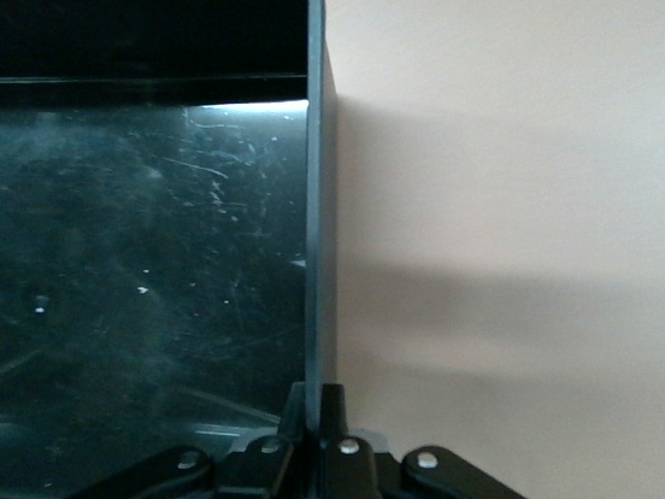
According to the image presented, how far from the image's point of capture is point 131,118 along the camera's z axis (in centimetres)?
23.7

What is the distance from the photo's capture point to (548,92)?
228 mm

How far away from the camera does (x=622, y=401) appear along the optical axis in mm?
245

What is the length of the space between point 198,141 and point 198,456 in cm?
16.2

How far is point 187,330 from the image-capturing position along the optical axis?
246mm

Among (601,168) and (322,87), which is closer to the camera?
(322,87)

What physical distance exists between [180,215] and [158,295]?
44 mm

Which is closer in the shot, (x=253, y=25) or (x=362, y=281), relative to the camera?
(x=253, y=25)

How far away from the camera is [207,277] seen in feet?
0.79

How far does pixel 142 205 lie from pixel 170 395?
0.331 ft

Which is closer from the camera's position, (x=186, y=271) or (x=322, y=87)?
(x=322, y=87)

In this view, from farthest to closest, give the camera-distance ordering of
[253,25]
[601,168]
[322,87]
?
[601,168] → [253,25] → [322,87]

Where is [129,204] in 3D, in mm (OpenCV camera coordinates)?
(-104, -23, 242)

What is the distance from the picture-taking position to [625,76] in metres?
0.23

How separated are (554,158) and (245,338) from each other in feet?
0.60

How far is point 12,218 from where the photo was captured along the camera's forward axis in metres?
0.25

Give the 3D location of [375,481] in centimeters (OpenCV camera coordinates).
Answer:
(1.0, 5.2, 10.4)

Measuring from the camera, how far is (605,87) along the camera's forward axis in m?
0.23

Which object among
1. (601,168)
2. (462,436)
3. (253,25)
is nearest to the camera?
(253,25)

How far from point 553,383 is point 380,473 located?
0.565 feet

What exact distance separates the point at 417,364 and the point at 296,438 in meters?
0.13

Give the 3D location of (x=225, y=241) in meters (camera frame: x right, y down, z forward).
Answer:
(-0.054, -0.004, 0.239)

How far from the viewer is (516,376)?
24.7cm
